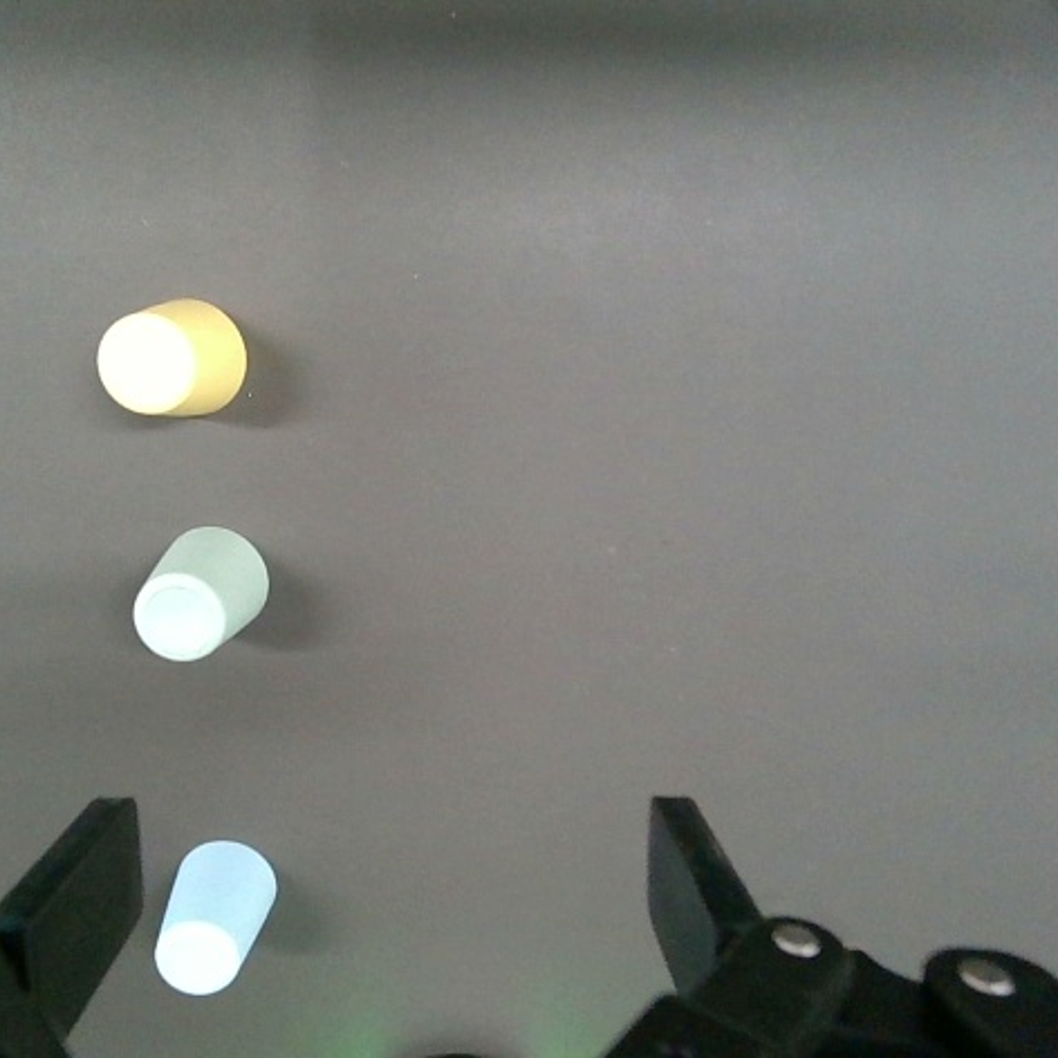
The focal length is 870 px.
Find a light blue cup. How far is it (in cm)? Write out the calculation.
Pixel: (216, 920)
Opposite edges: (180, 989), (243, 846)
Size in the image = √((243 − 180)² + (989 − 846)²) = 156 px
Physical size ≈ 10.4 cm
Depth = focal length × physical size / size in the image = 870 × 10.4 / 156 = 58.0 cm
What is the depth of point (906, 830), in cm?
64.9
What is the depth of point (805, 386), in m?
0.573
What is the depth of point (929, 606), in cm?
60.8
